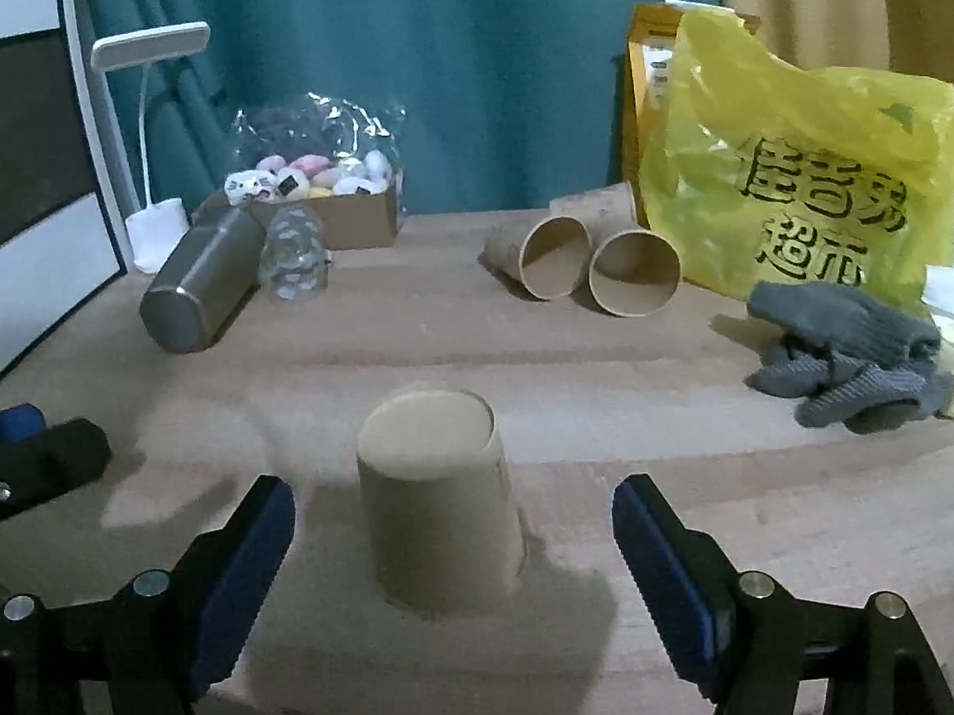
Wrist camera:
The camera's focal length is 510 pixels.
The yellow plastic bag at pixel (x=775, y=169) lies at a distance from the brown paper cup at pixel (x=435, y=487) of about 39.4 cm.
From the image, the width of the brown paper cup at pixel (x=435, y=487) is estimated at 5.5 cm.
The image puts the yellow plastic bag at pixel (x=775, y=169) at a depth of 35.5 cm.
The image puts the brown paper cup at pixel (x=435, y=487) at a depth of 16.3 cm.
